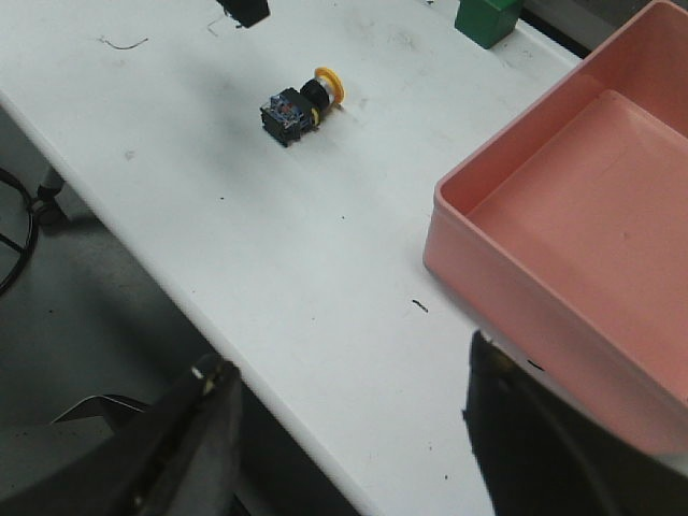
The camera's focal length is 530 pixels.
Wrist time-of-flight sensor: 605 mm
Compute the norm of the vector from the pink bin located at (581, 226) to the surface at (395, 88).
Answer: roughly 22.3 cm
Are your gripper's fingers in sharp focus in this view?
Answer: No, they look blurry
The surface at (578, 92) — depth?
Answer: The camera is 47.1 cm from the surface at (578, 92).
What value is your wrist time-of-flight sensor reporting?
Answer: 605 mm
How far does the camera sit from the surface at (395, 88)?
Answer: The surface at (395, 88) sits about 54.1 cm away.
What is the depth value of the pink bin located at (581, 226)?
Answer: Around 47.0 cm.
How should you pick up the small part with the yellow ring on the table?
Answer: Grip its sides gently but firmly
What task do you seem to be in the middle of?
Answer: I seem to be sorting or picking up small parts on a white table, perhaps to put them in a bin.
